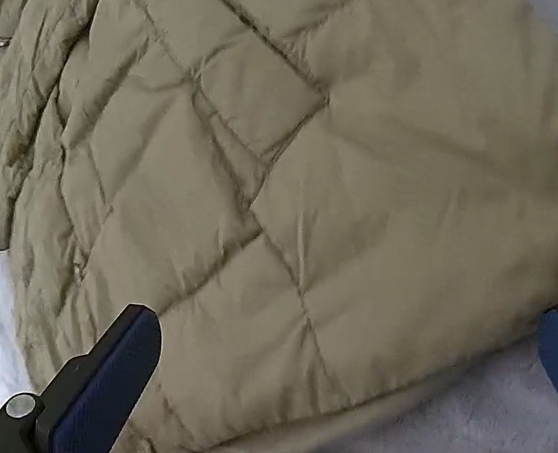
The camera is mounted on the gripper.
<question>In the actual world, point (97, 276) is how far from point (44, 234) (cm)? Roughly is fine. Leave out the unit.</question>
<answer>11</answer>
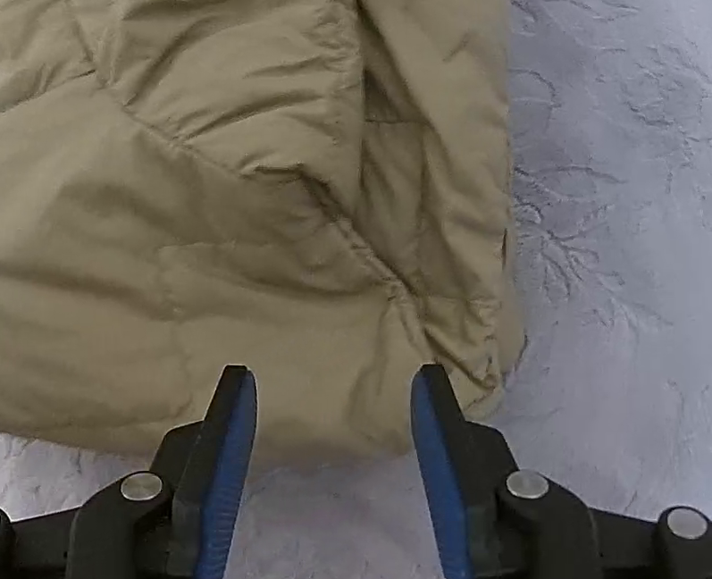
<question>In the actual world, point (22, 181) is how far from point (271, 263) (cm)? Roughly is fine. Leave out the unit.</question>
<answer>10</answer>
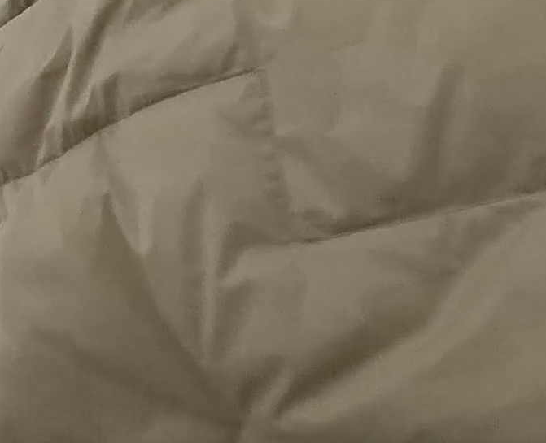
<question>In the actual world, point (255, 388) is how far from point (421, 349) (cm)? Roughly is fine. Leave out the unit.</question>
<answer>5</answer>
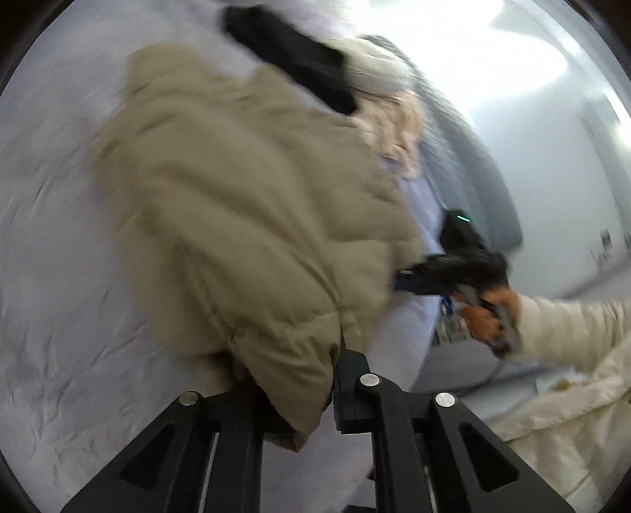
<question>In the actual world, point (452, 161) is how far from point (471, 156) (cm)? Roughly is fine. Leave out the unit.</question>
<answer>12</answer>
